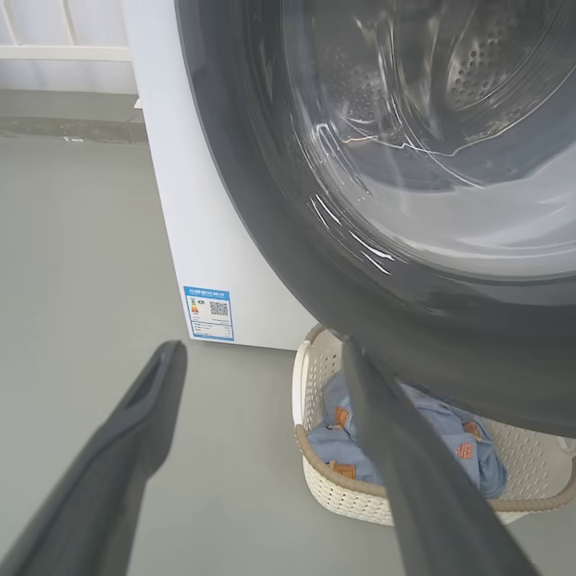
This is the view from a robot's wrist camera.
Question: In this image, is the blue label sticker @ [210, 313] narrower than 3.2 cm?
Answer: no

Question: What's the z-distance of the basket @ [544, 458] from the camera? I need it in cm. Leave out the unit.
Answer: 40.1

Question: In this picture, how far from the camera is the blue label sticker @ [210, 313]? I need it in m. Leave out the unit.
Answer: 0.551

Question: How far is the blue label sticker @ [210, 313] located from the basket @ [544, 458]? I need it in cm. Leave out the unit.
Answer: 42.2

